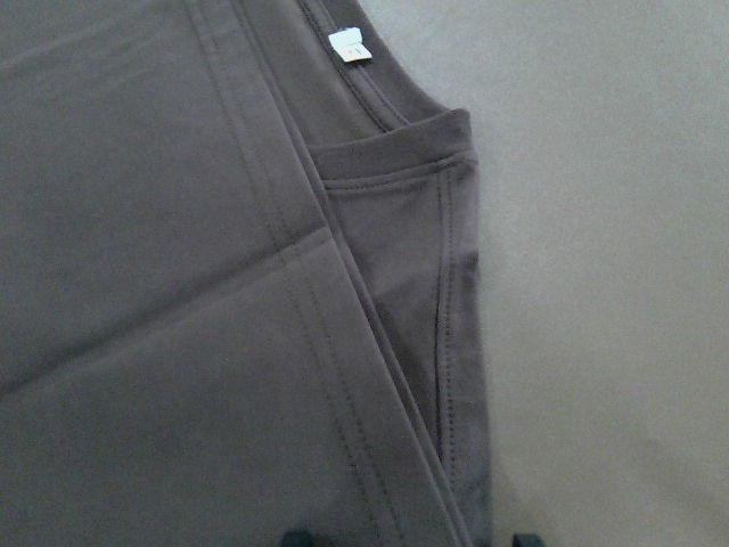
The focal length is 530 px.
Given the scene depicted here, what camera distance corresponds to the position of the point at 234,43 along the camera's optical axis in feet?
0.77

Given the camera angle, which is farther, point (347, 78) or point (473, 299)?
point (347, 78)

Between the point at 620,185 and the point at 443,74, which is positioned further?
the point at 443,74

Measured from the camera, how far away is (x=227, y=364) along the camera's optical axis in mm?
177

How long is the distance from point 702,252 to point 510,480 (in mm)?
99

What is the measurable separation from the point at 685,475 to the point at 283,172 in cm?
16.6

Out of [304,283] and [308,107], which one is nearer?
[304,283]

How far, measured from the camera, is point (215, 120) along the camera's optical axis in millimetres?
218

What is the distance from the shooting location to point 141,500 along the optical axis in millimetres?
163

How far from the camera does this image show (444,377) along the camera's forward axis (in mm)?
168

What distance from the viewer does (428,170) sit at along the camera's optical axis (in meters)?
0.20

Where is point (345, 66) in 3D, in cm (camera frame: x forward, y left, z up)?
(22.1, 0.8, 8.6)

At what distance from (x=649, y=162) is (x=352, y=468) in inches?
5.87

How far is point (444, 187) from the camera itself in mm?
193

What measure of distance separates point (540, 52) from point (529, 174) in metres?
0.06

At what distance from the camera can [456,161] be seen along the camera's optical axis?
0.640ft

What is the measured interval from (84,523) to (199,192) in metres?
0.12

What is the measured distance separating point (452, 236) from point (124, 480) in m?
0.13

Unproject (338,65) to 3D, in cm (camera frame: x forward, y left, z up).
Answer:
(22.2, 1.1, 8.7)

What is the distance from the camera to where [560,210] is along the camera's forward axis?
18.7 centimetres

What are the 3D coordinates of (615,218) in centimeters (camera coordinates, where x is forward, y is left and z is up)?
(18.4, -8.7, 1.9)
